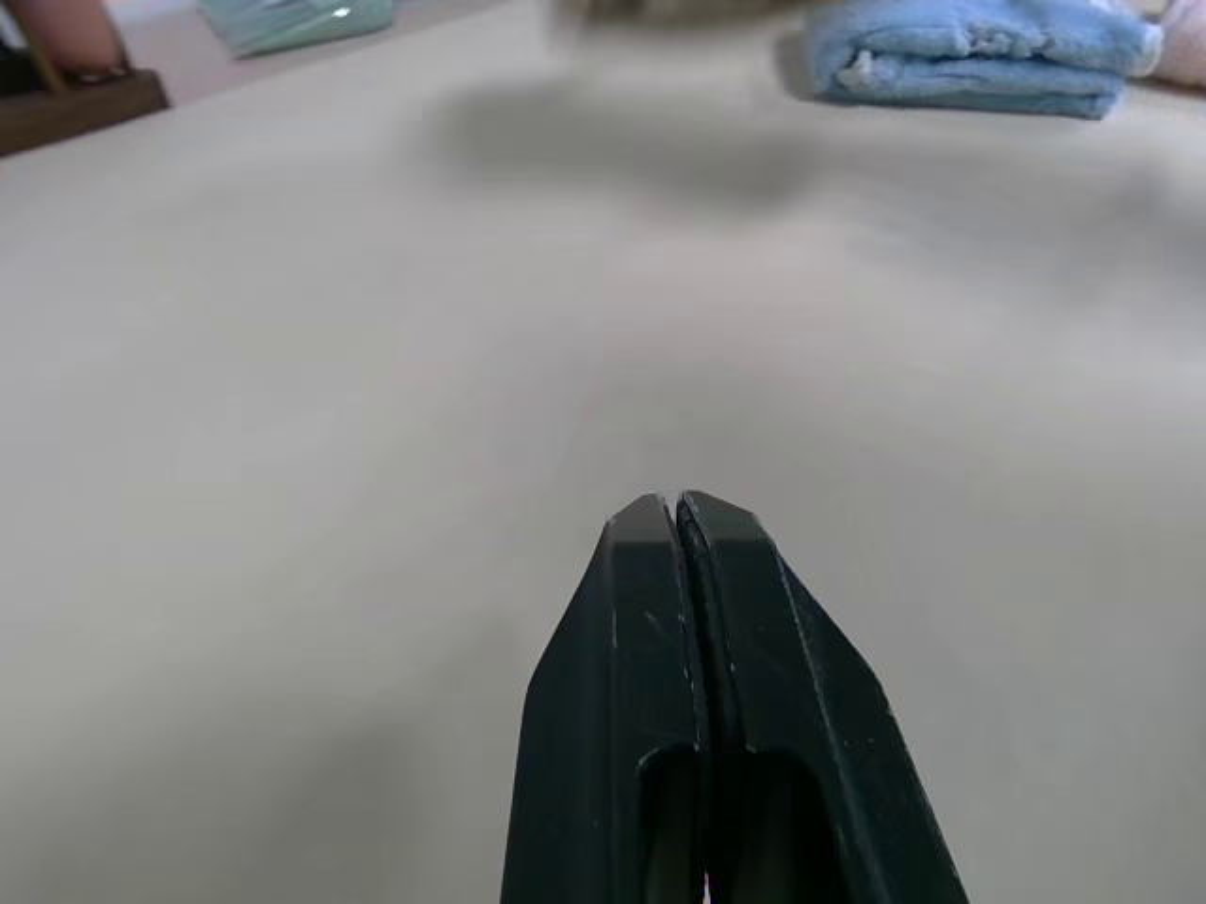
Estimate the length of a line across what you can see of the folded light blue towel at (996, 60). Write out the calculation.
Physical size ≈ 18.4 cm
Opposite edges: (790, 60), (1157, 60)
Apparent size = 1157 - 790 = 367 px
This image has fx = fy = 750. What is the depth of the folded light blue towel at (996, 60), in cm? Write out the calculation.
Distance = focal length * physical size / apparent size = 750 * 18.4 / 367 = 37.6 cm
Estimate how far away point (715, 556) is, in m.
0.075
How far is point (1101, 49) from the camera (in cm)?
35.6
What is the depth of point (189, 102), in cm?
42.8
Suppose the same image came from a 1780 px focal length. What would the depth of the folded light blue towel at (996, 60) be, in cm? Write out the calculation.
Distance = focal length * physical size / apparent size = 1780 * 18.4 / 367 = 89.2 cm
